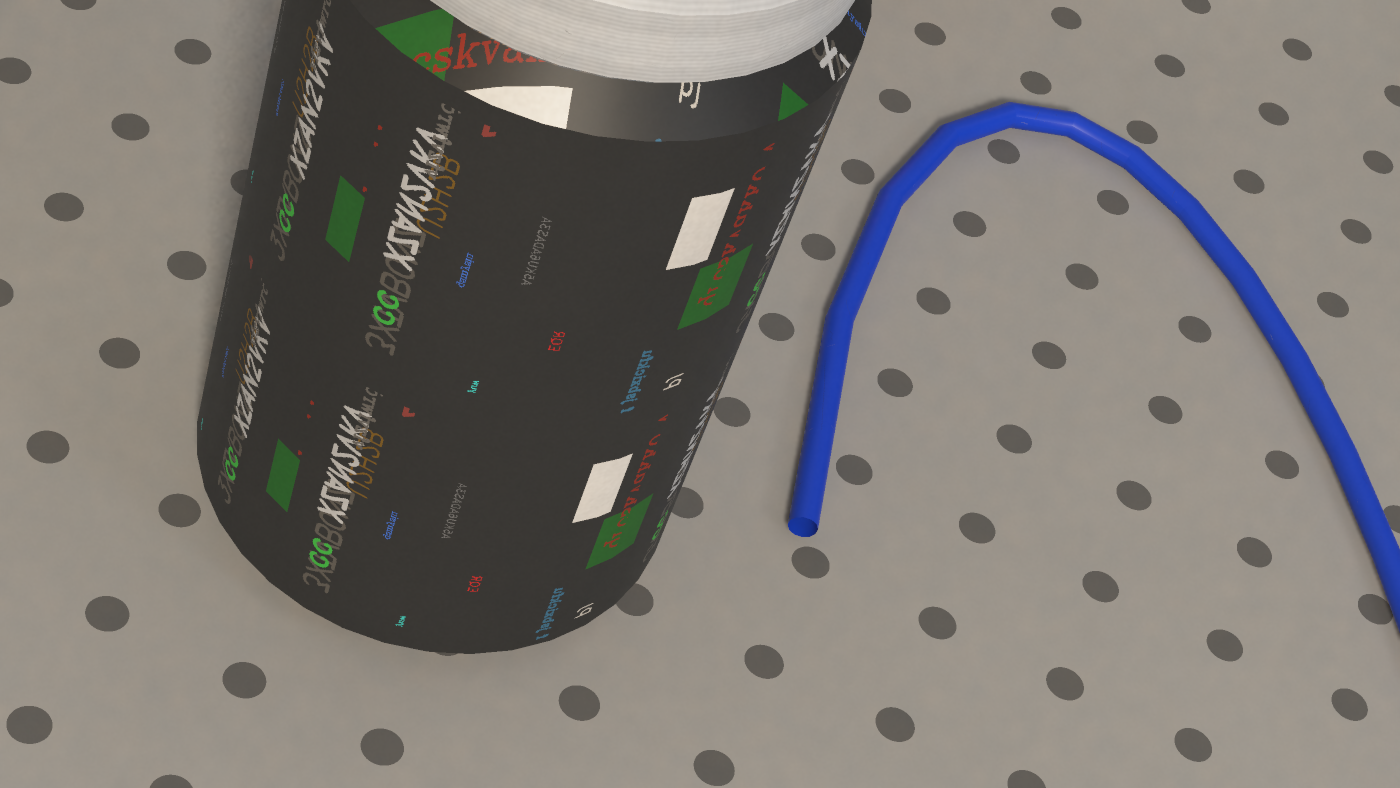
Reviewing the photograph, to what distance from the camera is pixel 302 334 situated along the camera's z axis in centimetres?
38.7

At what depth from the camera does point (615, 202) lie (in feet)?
1.156

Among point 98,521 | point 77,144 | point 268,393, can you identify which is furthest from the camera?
point 77,144

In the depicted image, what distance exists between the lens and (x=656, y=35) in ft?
1.100

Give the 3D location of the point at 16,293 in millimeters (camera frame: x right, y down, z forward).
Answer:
(-108, -16, 454)

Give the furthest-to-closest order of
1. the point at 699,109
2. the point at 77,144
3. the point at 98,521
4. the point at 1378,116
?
the point at 1378,116, the point at 77,144, the point at 98,521, the point at 699,109

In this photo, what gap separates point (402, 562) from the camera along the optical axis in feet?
1.336

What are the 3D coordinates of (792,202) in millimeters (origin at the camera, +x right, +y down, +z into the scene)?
(12, -25, 380)

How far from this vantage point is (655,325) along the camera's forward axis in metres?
0.375

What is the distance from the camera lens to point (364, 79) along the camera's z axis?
35.1 cm

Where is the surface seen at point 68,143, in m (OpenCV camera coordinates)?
(-0.105, -0.042, 0.477)

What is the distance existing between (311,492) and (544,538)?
0.034 metres

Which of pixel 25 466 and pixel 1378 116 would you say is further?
pixel 1378 116

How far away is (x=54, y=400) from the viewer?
44.2 centimetres

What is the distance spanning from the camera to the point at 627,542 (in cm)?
42.1

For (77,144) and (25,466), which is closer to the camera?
(25,466)

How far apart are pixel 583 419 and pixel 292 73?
6.1cm

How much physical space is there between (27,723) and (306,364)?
0.067 meters

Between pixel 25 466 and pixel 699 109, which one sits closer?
pixel 699 109

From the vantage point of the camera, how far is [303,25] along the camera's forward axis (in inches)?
14.20

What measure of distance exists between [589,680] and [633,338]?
0.078 metres

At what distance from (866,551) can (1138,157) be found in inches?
4.55

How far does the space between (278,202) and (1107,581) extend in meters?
0.165
